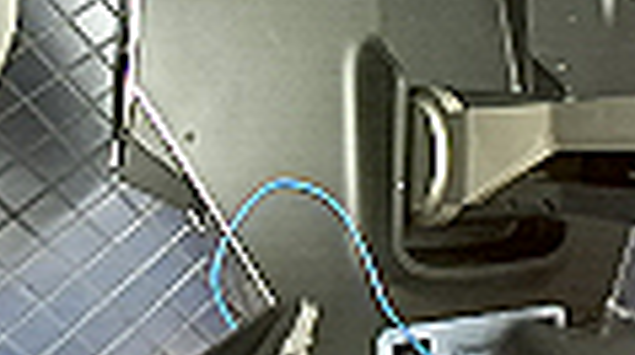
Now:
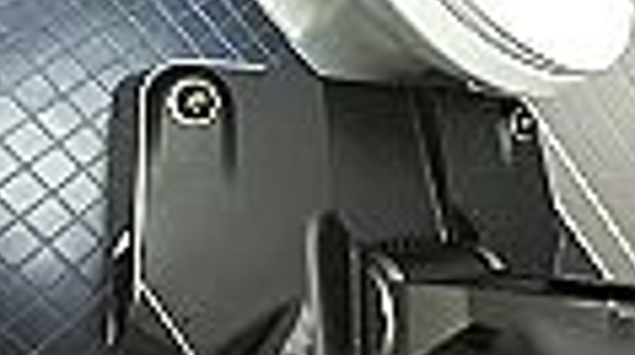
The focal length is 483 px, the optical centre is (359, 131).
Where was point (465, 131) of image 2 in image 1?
out of view
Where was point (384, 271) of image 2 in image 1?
[438, 99]
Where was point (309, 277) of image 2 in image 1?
[344, 109]
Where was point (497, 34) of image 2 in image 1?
out of view
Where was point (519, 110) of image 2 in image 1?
out of view
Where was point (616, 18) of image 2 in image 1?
out of view
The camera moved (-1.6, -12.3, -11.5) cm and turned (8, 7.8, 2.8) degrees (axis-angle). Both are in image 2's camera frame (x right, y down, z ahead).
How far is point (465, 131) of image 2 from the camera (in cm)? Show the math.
Match in image 1: out of view, so can't triangulate
Depth ≈ 74.5 cm
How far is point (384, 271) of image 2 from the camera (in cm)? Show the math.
Match in image 1: (438, 99)
Lens distortion: small
With the camera's turn undone = (438, 99) rotated by (-8, -7.8, -2.8) degrees = (371, 164)
Disparity in y = 164 − 271 = -107 px
Pixels from centre = 164 − 131 = 33 px
Depth = (focal length × move down − pixels from centre × move ahead) / disparity = (483 × (-12.3) − 33 × (-11.5)) / (-107) = (-5940.9 − (-379.5)) / (-107) = -5561.4 / (-107) = 52.0 cm
